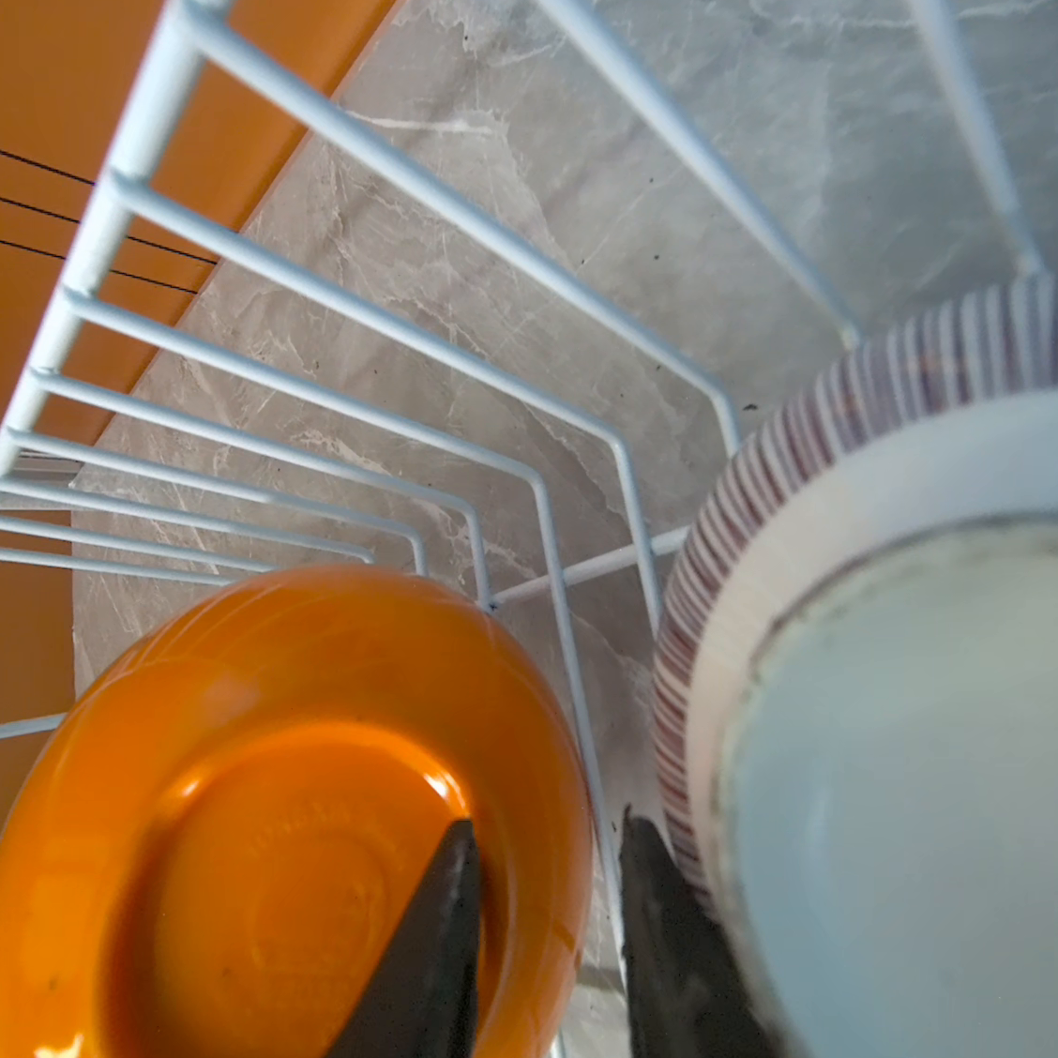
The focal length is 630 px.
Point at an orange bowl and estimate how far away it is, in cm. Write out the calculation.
Location: (246, 793)
Edge pixels: (9, 818), (589, 818)
Apparent size = 589 - 9 = 580 px
Physical size ≈ 8.3 cm
Depth = focal length · physical size / apparent size = 630 · 8.3 / 580 = 9.0 cm
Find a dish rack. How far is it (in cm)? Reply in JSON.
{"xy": [195, 37], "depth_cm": 6.2}
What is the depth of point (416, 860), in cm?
8.8
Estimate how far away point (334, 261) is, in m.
0.277
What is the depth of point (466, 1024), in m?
0.077
